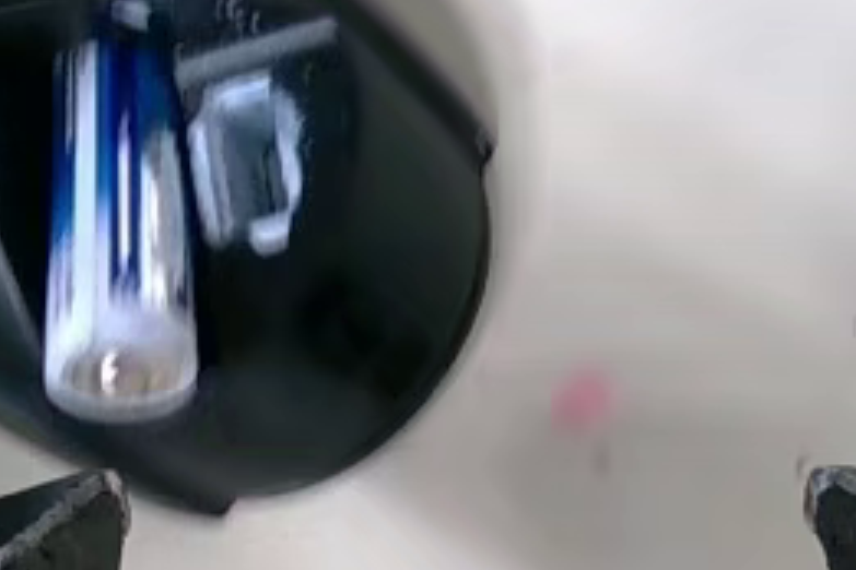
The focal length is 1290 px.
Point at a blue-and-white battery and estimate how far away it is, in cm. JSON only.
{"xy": [119, 319], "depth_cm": 11.8}
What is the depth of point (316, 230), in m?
0.123
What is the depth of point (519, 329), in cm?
13.6
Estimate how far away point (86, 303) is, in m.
0.118
